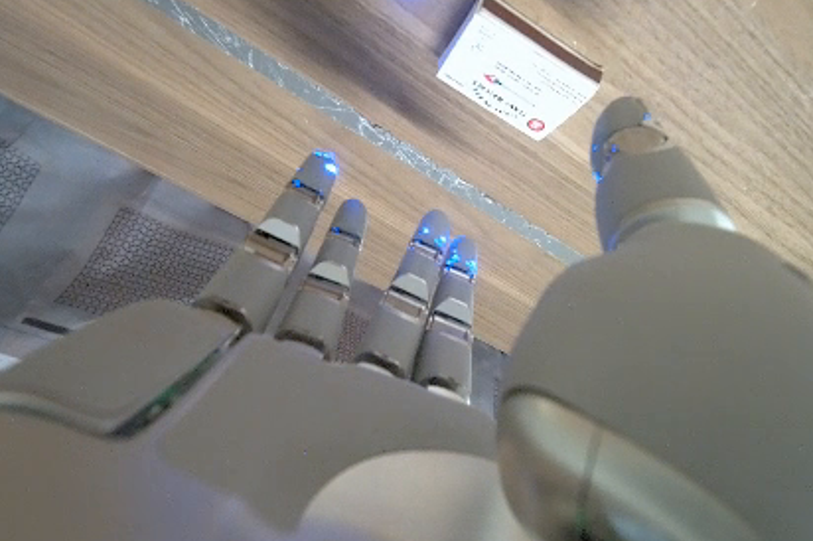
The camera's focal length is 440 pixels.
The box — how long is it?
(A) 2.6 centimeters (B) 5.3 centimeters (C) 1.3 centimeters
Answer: (B)
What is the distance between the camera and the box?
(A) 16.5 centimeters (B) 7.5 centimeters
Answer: (A)
